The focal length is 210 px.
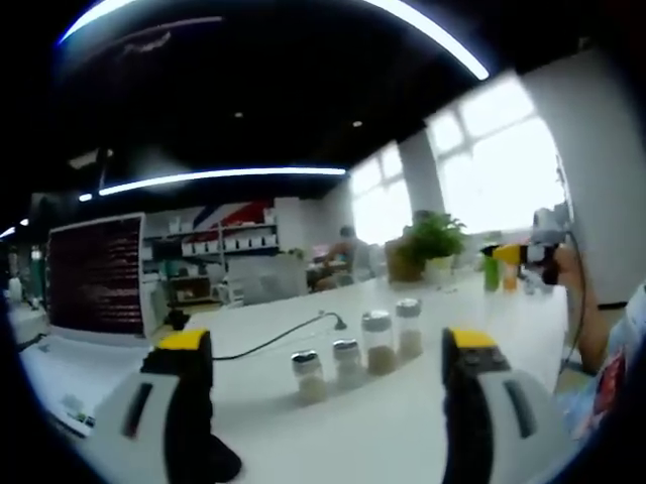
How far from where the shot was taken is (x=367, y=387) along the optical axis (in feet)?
0.983

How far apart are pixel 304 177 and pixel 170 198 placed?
364.6 centimetres

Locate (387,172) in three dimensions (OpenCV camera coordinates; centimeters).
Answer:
(102.3, -117.2, 346.6)

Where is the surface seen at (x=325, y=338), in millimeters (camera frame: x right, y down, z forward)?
(-9, 281, 556)

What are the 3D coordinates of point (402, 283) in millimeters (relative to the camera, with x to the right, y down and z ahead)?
(422, 252, 1142)

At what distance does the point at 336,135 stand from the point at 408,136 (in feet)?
3.889

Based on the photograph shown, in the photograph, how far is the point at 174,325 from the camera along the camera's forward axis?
2.489m

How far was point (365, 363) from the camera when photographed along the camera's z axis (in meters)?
0.388

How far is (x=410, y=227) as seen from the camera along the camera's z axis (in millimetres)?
1093

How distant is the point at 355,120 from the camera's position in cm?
278.7

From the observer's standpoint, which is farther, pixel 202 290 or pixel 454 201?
pixel 202 290

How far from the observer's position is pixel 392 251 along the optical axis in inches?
47.60

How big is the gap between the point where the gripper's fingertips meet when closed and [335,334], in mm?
510

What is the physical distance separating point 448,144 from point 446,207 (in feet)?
2.820

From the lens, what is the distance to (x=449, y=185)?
7.896 ft

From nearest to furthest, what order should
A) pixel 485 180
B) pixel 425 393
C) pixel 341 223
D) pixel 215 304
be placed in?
pixel 425 393, pixel 485 180, pixel 215 304, pixel 341 223

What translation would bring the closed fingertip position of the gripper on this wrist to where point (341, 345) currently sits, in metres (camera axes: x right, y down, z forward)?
(0.025, 0.129, 0.204)

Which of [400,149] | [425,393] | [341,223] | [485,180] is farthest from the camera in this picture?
[341,223]

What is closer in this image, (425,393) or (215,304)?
(425,393)

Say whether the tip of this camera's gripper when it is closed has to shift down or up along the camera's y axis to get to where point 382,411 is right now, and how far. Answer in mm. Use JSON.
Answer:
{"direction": "down", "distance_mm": 205}

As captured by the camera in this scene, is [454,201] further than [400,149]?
No

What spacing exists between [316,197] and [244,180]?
2062mm

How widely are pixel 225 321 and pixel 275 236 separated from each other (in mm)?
4366

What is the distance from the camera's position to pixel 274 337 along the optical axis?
592 mm

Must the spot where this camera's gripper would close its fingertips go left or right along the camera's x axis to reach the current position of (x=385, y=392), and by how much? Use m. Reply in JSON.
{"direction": "right", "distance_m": 0.097}

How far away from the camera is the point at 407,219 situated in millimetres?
3189

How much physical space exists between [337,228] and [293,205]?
4.427ft
